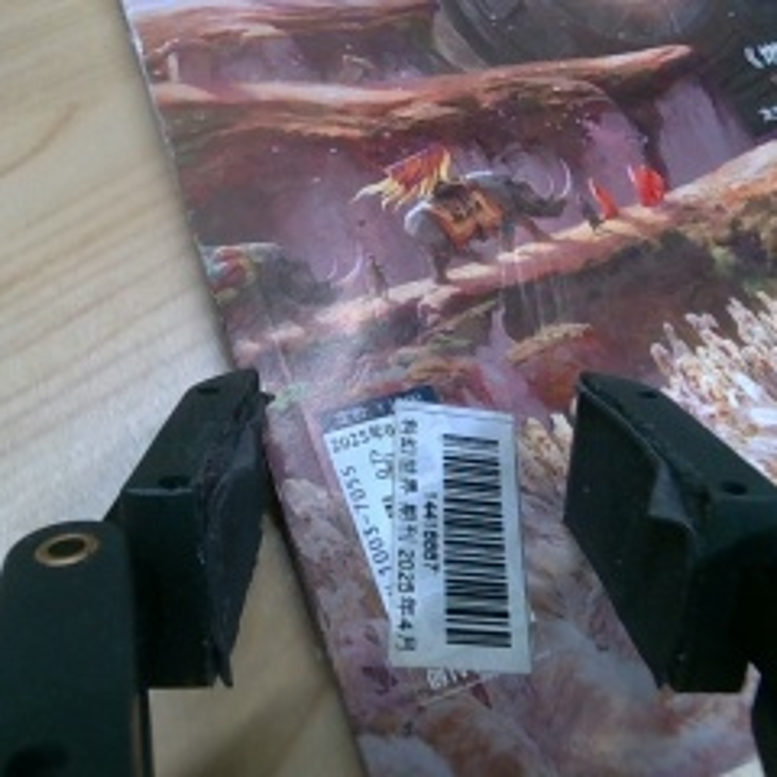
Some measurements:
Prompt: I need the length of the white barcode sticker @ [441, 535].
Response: about 3.7 centimetres

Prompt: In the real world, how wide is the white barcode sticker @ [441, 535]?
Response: about 1.7 centimetres

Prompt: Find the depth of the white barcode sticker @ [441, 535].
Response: about 9.3 centimetres

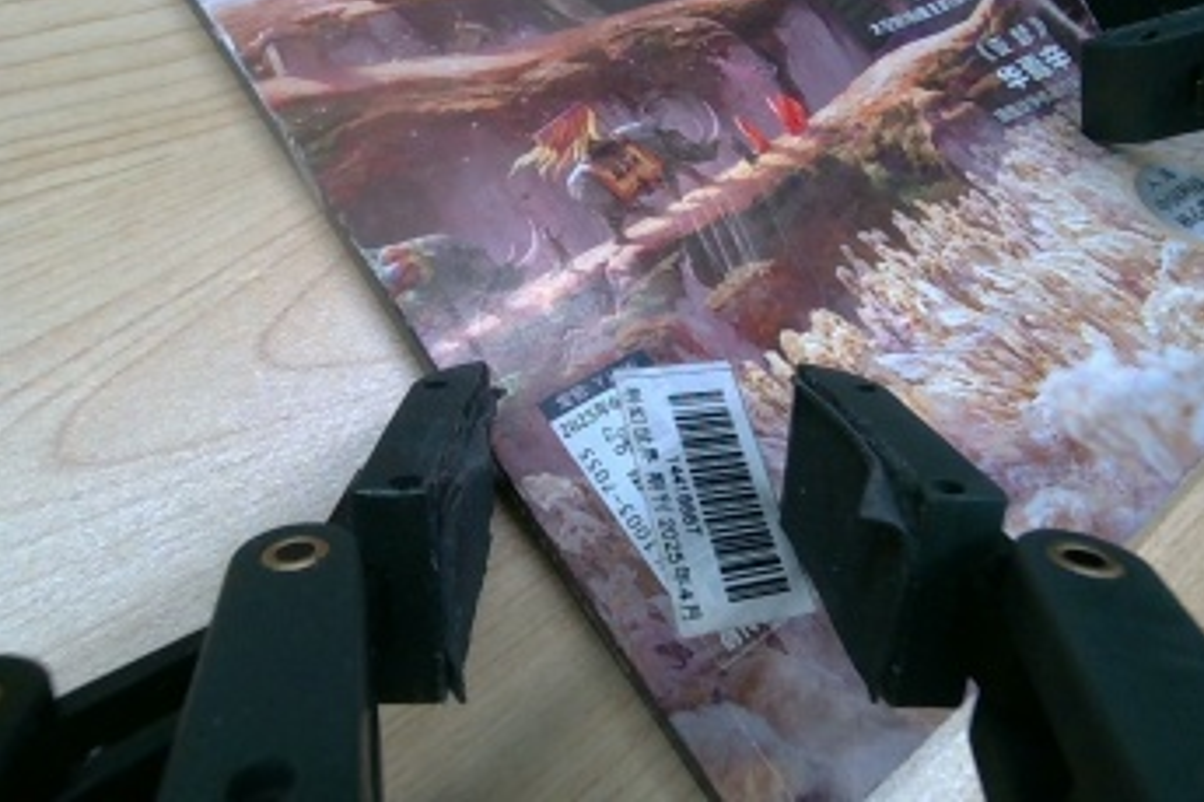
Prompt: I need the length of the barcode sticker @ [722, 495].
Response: about 3.5 centimetres

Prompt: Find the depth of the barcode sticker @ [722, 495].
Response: about 9.8 centimetres

